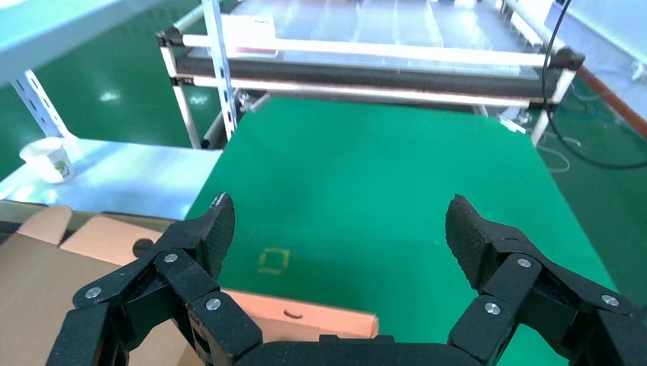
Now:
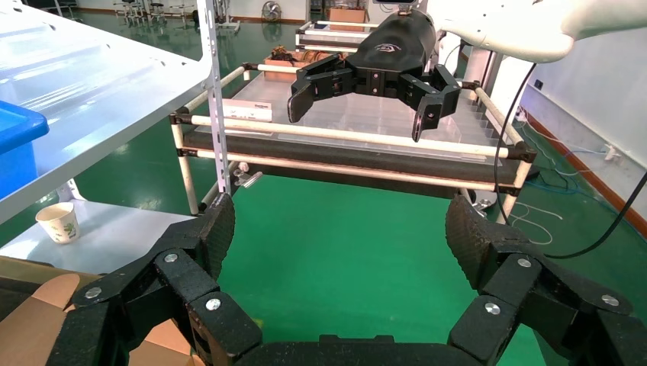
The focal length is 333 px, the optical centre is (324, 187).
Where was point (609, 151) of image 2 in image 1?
[637, 69]
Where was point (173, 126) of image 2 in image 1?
[163, 50]
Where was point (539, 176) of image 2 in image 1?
hidden
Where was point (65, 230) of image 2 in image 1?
[57, 168]
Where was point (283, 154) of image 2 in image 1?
[290, 76]
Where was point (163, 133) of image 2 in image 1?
[154, 72]
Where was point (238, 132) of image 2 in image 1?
[238, 54]
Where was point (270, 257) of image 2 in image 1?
[289, 183]
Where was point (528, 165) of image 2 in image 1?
[571, 75]
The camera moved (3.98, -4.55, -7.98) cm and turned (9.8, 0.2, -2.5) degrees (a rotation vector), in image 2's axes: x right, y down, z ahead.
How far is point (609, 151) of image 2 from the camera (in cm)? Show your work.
Same point in image 1: (637, 69)
Lens distortion: small
With the camera's turn undone = (637, 69) rotated by (-9.8, -0.2, 2.5) degrees = (626, 143)
Disparity in x = 626 - 609 = 17 px
Pixels from centre = 626 - 324 = 302 px
Depth = (focal length × move right - pixels from centre × move ahead) / disparity = (333 × 3.98 - 302 × (-7.98)) / 17 = (1325.34 - (-2409.96)) / 17 = 3735.3 / 17 = 219.7 cm
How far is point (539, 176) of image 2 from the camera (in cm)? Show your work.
Same point in image 1: hidden, so can't triangulate
Estimated depth ≈ 245.2 cm
